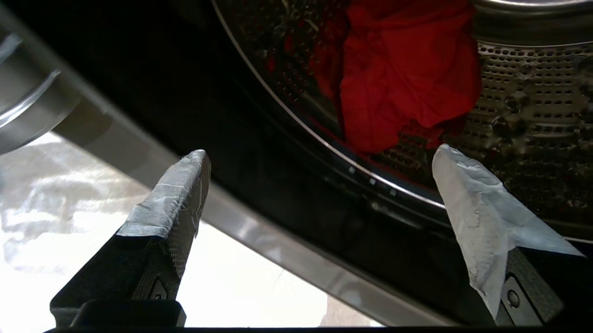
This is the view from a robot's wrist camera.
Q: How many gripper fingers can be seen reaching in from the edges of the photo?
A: There are two gripper fingers in view.
Q: Depth estimate for the surface at (317,226), please. Answer in a sentence.
A: Relative to the camera, the surface at (317,226) sits at a depth of 32.5 cm.
Q: Given the cloth at (407,78) and the surface at (216,140), return the one closer to the camera. Answer in a sentence.
A: The nearer to the camera, of the cloth at (407,78) and the surface at (216,140), is the surface at (216,140).
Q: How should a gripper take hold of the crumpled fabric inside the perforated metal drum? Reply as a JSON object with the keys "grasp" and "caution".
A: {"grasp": "pinch a raised fold of the fabric between the fingertips", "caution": "pull it out slowly and avoid scraping the drum or its rim"}
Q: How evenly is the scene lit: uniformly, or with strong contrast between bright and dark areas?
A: Strong contrast, bright and dark areas
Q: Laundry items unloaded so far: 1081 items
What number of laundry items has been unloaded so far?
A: 1081 items
